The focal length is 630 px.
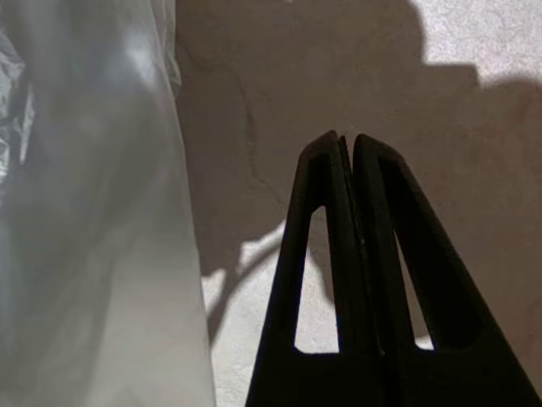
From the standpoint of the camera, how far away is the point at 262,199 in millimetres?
330

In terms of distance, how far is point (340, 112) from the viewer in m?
0.313

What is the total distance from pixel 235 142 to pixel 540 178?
0.155 metres

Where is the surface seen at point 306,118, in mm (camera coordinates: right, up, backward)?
(18, 43, -316)

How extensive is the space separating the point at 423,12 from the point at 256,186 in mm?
120

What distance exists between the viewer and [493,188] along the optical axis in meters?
0.314

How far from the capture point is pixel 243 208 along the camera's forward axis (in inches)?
13.08

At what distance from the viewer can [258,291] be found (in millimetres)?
343

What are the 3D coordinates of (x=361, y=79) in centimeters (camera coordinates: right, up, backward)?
(4.5, 6.1, -30.8)

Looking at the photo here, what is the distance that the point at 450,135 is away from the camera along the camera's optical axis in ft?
1.017

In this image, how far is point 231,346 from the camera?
35.3 centimetres

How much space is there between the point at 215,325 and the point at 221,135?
105 mm

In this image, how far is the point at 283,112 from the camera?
0.317 metres

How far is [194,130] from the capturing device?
325 mm

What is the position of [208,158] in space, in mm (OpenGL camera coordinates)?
(-32, 23, -327)

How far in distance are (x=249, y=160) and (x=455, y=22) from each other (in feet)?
0.400
